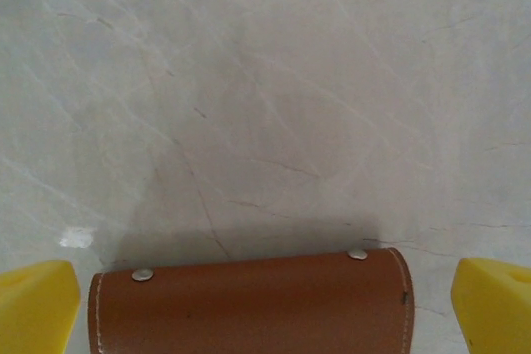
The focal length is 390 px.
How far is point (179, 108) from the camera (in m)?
0.127
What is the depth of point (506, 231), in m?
0.160
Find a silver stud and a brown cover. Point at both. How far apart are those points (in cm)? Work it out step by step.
Silver stud: at (143, 274), depth ≈ 12.7 cm
Brown cover: at (334, 310), depth ≈ 12.7 cm
Offset across the image ≈ 6.3 cm
Depth offset = 12.7 - 12.7 = 0.0 cm
Total distance = √(offset across the image² + depth offset²) = √(6.3² + 0.0²) = 6.3 cm
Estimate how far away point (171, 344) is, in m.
0.118
